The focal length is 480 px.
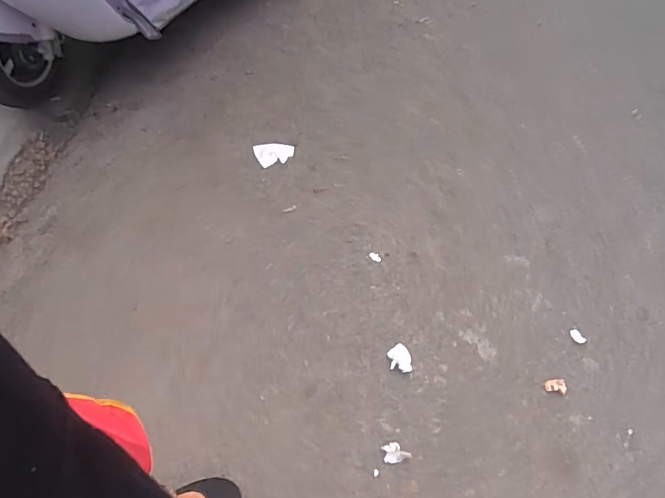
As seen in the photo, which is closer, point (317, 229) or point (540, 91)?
point (317, 229)

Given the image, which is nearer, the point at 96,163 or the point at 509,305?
the point at 509,305

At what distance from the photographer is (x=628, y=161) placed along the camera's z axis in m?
1.636

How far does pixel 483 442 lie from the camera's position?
3.812 feet

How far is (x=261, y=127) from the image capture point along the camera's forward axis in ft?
6.324

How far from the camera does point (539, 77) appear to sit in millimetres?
1880

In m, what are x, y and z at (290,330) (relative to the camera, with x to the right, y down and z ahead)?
(-0.119, 0.230, 1.355)

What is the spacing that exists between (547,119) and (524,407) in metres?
1.075

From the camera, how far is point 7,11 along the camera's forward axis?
1528mm

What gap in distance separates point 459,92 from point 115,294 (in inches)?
55.94

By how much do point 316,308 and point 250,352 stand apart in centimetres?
22.1

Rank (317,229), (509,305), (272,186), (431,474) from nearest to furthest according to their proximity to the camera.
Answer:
(431,474)
(509,305)
(317,229)
(272,186)

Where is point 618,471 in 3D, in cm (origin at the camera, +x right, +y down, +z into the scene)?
(66.3, 51.6, 109.8)

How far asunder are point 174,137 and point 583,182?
1470mm

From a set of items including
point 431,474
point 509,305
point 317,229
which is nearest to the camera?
point 431,474

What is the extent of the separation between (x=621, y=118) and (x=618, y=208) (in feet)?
1.458

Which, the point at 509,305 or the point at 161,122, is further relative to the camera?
the point at 161,122

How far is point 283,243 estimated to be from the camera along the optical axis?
1540 mm

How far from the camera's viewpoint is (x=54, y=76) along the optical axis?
1.642 metres

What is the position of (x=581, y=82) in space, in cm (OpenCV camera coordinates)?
(97.8, -65.5, 186.2)

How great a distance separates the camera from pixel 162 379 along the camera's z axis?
125.2cm

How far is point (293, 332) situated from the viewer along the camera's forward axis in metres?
1.351

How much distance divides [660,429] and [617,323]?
27.5 centimetres
